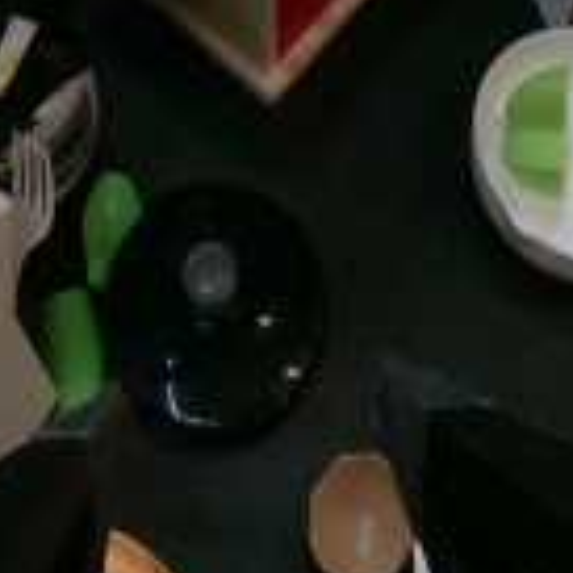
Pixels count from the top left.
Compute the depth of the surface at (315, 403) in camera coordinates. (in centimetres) 33.4 centimetres
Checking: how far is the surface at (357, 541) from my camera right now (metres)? 0.302 metres
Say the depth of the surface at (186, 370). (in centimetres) 31.9 centimetres
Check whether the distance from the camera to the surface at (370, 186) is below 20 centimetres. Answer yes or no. no
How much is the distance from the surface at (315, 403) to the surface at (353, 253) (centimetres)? 7.1 centimetres
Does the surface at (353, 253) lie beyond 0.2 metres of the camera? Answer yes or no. yes
